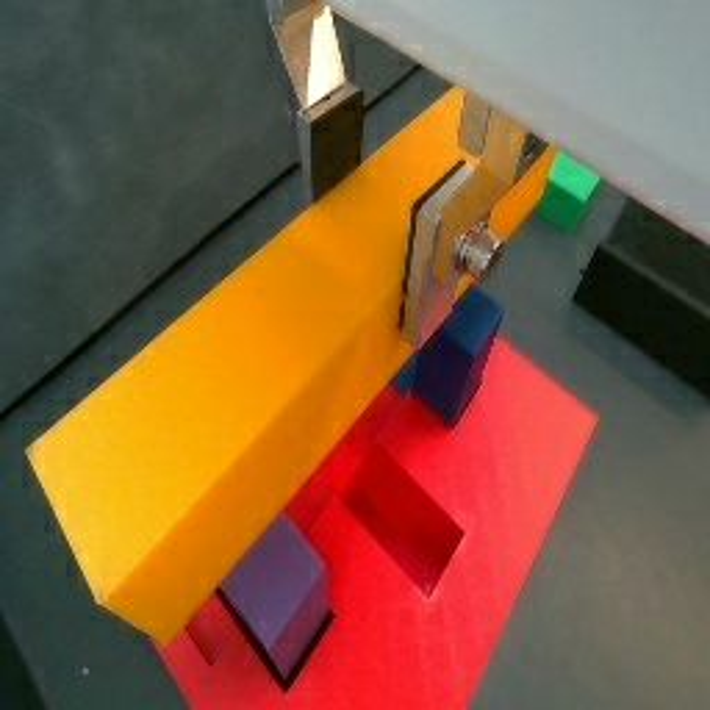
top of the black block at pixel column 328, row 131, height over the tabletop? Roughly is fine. 207 mm.
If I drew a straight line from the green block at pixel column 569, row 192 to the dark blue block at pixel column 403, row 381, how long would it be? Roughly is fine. 238 mm.
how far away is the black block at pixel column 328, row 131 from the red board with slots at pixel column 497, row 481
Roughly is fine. 175 mm.
